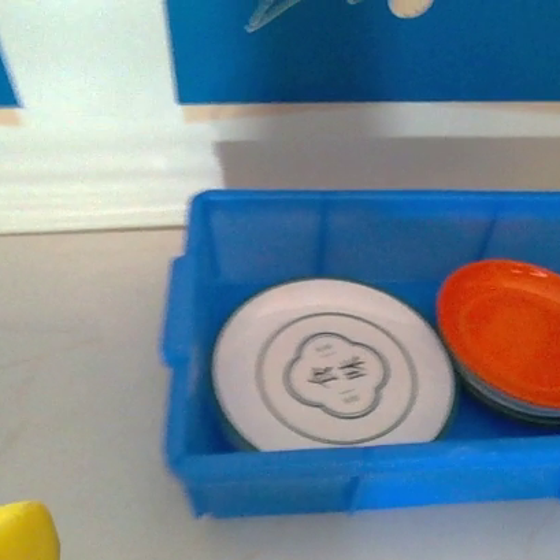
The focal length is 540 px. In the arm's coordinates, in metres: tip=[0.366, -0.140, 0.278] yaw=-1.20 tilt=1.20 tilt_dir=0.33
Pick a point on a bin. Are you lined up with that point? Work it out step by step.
Bin: at (426, 479)
Spot straight below the gripper: below the picture
Gap right in the picture ≈ 0.079 m
Gap up in the picture ≈ 0.111 m
Picture right, in the arm's axes = (cos(yaw), sin(yaw)) = (cos(-1.20), sin(-1.20)) = (0.362, -0.932)
Picture up, in the arm's axes = (-sin(yaw), cos(yaw)) = (0.932, 0.362)
Move = gap right × picture right + gap up × picture up = 0.079 × (0.362, -0.932) + 0.111 × (0.932, 0.362) = (0.132, -0.033) m
Goal = tip + move = (0.366, -0.140) + (0.132, -0.033) = (0.498, -0.173) m
Length of the move = √(0.132² + (-0.033)²) = 0.136 m
Lined up (within 0.02 m)? 0.136 ≥ 0.02, so no
